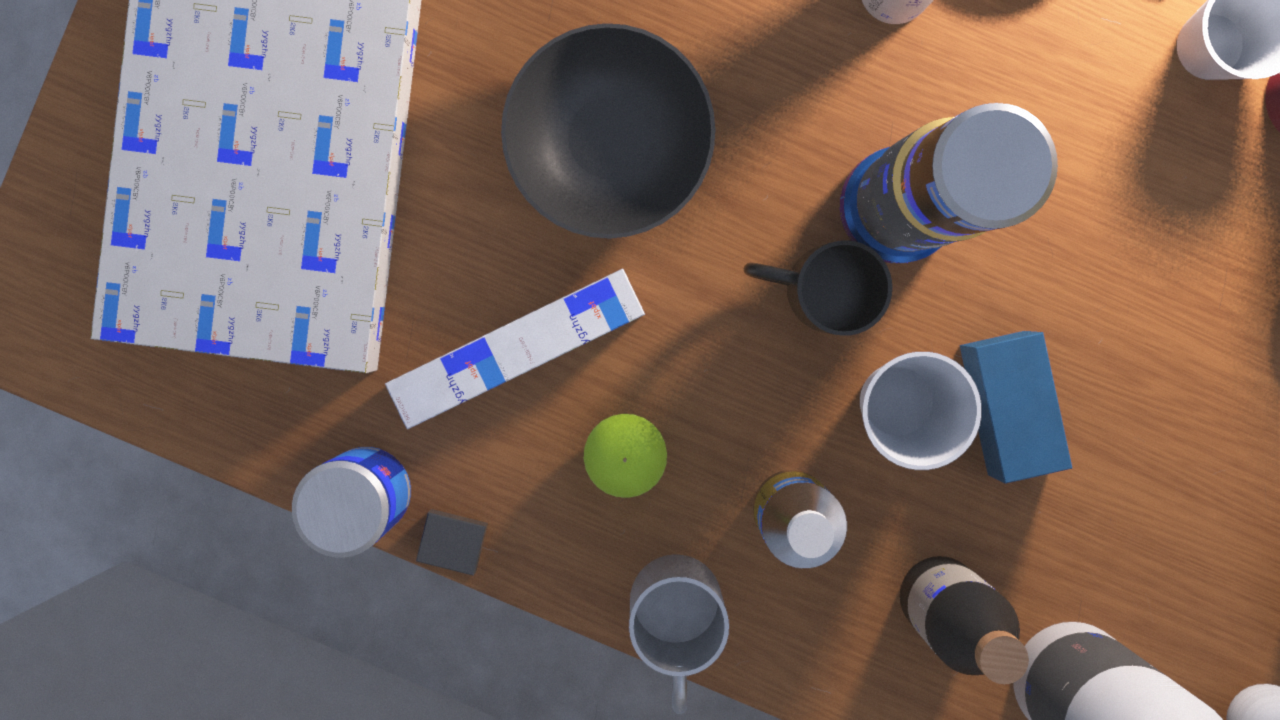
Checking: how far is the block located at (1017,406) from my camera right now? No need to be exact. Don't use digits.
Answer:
One hundred twenty-three centimetres.
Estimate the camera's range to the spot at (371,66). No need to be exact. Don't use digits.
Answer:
One hundred twenty-three centimetres.
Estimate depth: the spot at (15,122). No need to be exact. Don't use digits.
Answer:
Two hundred twenty-two centimetres.
